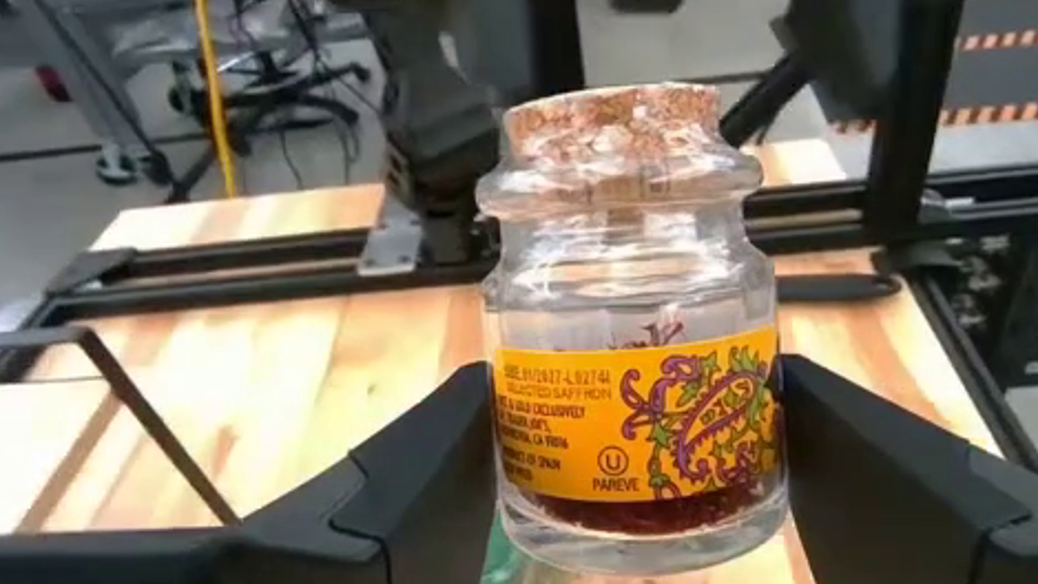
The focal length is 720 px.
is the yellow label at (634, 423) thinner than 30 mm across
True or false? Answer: true
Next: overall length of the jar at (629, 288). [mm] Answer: 57
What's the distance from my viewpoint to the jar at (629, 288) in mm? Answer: 82
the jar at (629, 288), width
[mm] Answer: 36
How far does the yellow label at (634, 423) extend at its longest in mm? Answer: 36
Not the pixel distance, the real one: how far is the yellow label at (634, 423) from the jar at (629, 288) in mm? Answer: 15
